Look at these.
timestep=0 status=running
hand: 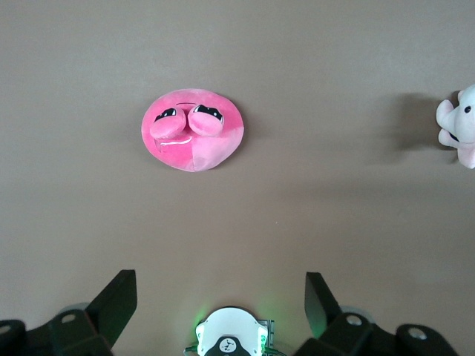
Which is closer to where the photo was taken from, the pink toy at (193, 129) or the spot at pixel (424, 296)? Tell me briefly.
That would be the pink toy at (193, 129).
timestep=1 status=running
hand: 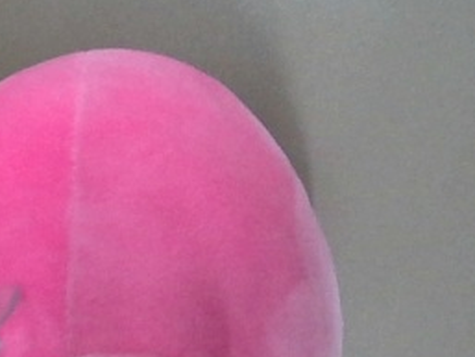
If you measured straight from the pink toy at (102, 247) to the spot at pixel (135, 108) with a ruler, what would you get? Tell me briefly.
approx 4.3 centimetres
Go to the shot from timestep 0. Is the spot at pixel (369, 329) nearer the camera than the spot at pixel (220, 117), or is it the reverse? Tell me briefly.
Closer: the spot at pixel (369, 329)
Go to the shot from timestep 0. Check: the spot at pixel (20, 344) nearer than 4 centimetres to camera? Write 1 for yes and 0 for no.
0
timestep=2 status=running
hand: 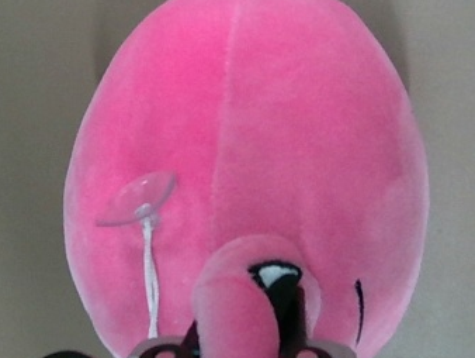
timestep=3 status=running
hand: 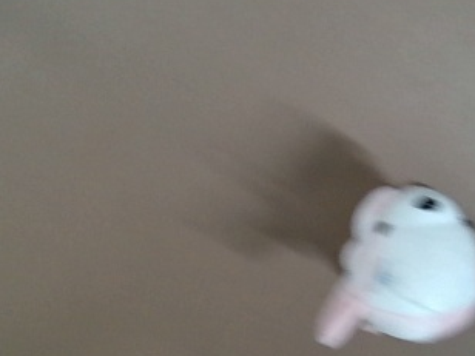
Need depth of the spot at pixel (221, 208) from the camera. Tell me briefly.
Looks like 55.4 centimetres.
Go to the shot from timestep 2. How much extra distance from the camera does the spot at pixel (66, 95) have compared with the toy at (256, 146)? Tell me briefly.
The gap is 13.4 centimetres.
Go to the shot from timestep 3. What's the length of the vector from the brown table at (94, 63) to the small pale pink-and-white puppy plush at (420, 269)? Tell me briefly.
31.2 centimetres or so.
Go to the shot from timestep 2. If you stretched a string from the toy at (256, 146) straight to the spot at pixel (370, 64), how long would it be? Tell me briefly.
roughly 5.0 centimetres
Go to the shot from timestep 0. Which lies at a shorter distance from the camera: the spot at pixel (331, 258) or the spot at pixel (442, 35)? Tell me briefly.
The spot at pixel (442, 35) is nearer.
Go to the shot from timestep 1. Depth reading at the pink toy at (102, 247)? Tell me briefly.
Its depth is about 16.3 centimetres.
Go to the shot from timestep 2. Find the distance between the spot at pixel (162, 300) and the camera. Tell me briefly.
Roughly 16.6 centimetres.
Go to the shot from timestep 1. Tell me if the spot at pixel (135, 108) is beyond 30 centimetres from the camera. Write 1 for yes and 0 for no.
0
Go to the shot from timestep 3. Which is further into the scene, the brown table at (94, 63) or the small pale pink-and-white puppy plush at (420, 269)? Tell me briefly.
That's the brown table.
